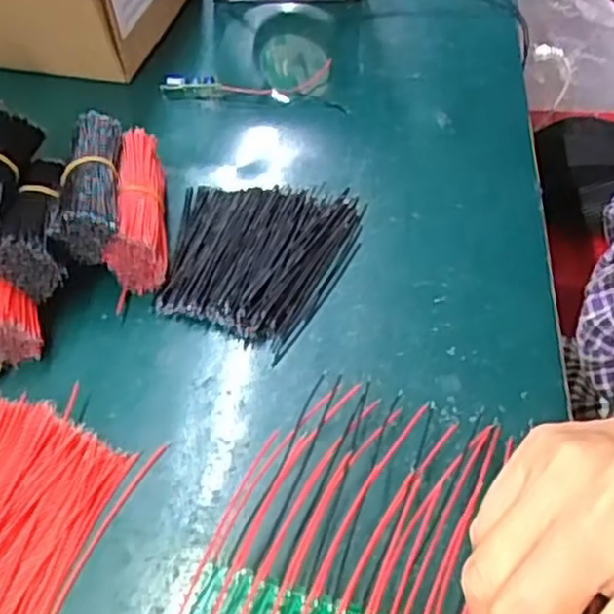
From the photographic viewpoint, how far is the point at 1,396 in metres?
0.369

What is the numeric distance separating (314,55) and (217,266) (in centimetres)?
29.6

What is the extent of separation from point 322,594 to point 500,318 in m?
0.161

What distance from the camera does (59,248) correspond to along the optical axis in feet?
1.307

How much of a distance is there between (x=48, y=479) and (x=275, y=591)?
11.3 centimetres

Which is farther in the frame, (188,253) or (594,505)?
(188,253)

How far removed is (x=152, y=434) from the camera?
1.150 ft

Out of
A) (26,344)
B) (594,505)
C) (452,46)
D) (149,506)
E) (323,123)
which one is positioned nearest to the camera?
(594,505)

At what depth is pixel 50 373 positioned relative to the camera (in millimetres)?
375

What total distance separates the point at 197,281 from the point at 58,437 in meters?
0.105

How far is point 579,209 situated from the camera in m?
0.678

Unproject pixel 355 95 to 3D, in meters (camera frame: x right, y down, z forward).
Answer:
(0.034, -0.146, 0.507)

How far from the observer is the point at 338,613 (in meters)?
0.278

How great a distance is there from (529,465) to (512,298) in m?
0.148

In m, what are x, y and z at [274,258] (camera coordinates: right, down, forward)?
(-0.017, -0.026, 0.403)

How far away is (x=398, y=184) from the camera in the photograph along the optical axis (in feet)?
1.461

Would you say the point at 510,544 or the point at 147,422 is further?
the point at 147,422

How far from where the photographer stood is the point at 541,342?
1.170 feet

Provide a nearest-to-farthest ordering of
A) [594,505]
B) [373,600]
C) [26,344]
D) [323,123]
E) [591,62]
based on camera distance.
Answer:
[594,505] → [373,600] → [26,344] → [323,123] → [591,62]

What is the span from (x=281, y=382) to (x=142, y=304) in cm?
9.2

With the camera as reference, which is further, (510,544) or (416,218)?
(416,218)

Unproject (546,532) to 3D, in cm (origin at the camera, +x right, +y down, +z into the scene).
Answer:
(7.2, 6.8, 22.5)

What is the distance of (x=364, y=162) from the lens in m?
0.460
